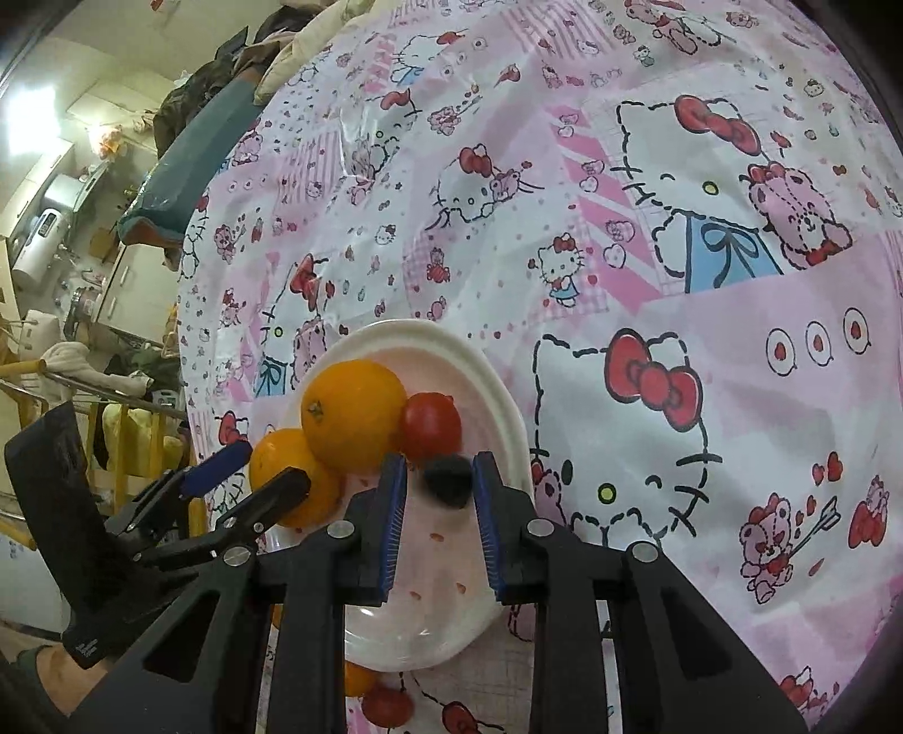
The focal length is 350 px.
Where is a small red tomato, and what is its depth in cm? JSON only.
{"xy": [430, 422], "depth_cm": 16.3}
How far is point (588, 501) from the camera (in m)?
0.119
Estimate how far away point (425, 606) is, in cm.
15.3
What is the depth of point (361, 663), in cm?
13.4
